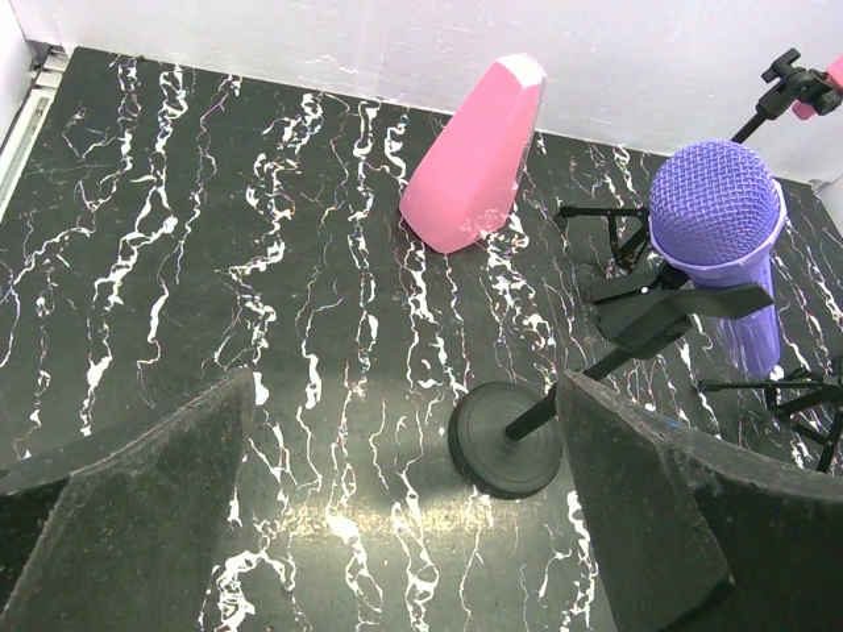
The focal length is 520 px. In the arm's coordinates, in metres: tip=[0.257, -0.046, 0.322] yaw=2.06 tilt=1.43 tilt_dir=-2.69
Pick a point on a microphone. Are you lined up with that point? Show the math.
Microphone: at (718, 211)
Spot straight below the gripper: (304, 541)
Gap right in the image ≈ 0.110 m
Gap up in the image ≈ 0.071 m
Image right, in the arm's axes = (cos(yaw), sin(yaw)) = (cos(2.06), sin(2.06)) = (-0.470, 0.883)
Image up, in the arm's axes = (-sin(yaw), cos(yaw)) = (-0.883, -0.470)
Move = gap right * image right + gap up * image up = 0.110 * (-0.470, 0.883) + 0.071 * (-0.883, -0.470) = (-0.114, 0.064) m
New position = tip + move = (0.257, -0.046) + (-0.114, 0.064) = (0.143, 0.018) m
Length of the move = sqrt((-0.114)^2 + 0.064^2) = 0.131 m
Lined up (within 0.02 m)? 0.131 >= 0.02, so no
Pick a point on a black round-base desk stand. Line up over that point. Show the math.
Black round-base desk stand: at (507, 457)
Spot straight below the gripper: (304, 541)
Gap right in the image ≈ 0.170 m
Gap up in the image ≈ 0.075 m
Image right, in the arm's axes = (cos(yaw), sin(yaw)) = (cos(2.06), sin(2.06)) = (-0.470, 0.883)
Image up, in the arm's axes = (-sin(yaw), cos(yaw)) = (-0.883, -0.470)
Move = gap right * image right + gap up * image up = 0.170 * (-0.470, 0.883) + 0.075 * (-0.883, -0.470) = (-0.146, 0.115) m
New position = tip + move = (0.257, -0.046) + (-0.146, 0.115) = (0.111, 0.069) m
Length of the move = sqrt((-0.146)^2 + 0.115^2) = 0.186 m
Lined up before moving (within 0.02 m)? 0.186 >= 0.02, so no
